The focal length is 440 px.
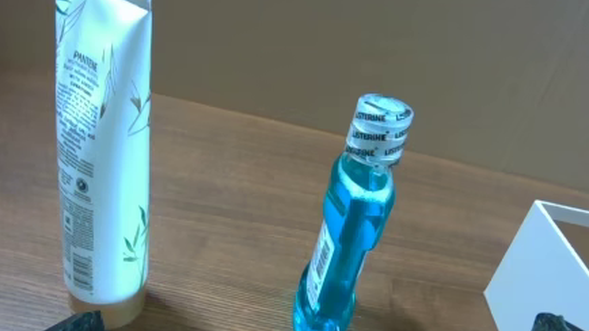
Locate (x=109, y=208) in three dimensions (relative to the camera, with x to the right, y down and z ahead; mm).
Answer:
(-99, 23, 241)

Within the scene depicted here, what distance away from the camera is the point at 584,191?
61.7 cm

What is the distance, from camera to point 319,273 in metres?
0.27

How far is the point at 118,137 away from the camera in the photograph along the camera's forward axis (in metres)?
0.22

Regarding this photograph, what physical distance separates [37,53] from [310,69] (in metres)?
0.38

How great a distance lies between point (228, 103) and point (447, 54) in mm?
301

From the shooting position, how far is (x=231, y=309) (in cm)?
32.0

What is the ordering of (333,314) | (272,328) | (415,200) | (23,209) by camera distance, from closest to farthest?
1. (333,314)
2. (272,328)
3. (23,209)
4. (415,200)

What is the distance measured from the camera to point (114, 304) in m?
0.28

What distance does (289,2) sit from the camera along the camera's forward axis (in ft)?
1.81

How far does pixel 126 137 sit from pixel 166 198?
212 mm

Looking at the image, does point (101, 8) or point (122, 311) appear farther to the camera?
point (122, 311)

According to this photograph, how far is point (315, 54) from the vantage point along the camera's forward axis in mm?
581

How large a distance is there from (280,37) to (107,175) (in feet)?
1.29

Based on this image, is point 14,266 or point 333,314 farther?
point 14,266

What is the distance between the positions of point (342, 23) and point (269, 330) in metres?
0.39

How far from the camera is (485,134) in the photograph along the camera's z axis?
604 mm

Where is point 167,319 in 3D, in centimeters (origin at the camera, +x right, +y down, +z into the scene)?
(-8.7, 10.6, 30.4)

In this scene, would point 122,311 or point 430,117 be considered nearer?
point 122,311

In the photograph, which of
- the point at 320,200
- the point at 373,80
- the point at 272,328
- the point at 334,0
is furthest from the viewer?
the point at 373,80

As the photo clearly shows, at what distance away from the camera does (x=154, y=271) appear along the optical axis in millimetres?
340

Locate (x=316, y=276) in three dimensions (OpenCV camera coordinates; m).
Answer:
(0.014, 0.069, 0.275)

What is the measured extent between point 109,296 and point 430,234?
0.31 m
